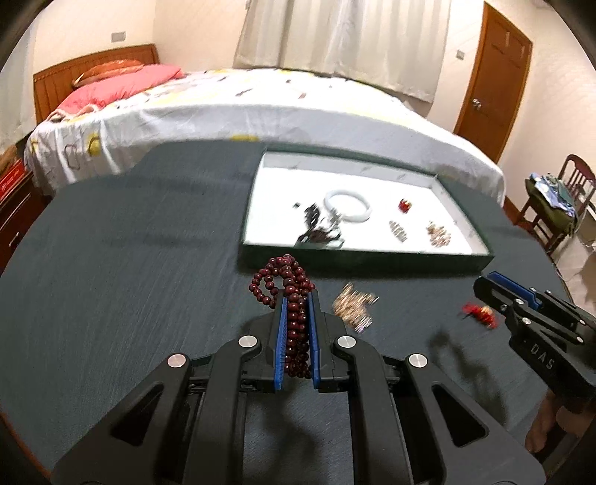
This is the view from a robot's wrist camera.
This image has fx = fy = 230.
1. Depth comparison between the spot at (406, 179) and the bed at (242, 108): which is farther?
the bed at (242, 108)
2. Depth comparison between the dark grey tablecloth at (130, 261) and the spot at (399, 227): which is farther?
the spot at (399, 227)
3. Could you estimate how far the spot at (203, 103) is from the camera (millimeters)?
Roughly 476 mm.
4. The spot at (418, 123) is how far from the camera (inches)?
Somewhere near 22.5 in.
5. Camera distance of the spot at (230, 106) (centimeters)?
About 47.7 cm.
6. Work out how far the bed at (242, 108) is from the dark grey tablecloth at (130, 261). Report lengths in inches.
I get 17.5 in.
